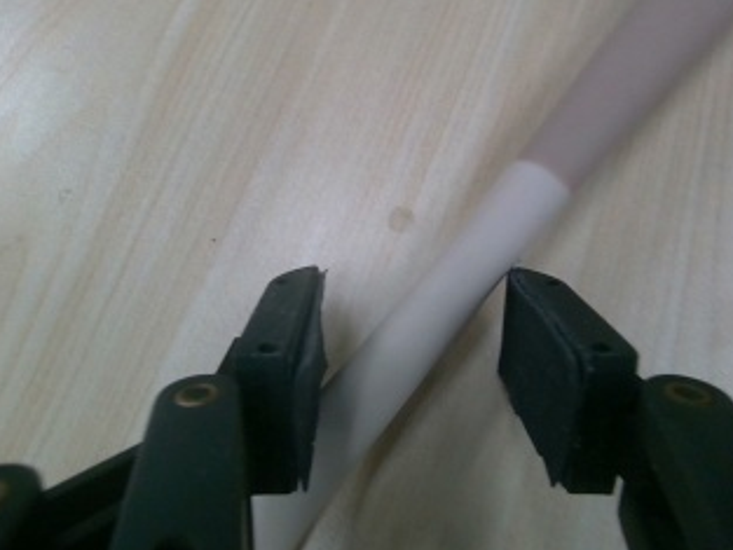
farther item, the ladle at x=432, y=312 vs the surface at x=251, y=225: The surface at x=251, y=225.
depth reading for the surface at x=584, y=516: 4.1 inches.
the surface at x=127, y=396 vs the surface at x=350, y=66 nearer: The surface at x=127, y=396.
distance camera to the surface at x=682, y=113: 5.0 inches.
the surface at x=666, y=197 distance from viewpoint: 4.8 inches.
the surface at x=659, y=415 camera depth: 2.4 inches.
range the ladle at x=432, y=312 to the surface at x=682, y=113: 3.5 inches.
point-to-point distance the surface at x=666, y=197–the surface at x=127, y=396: 5.3 inches.
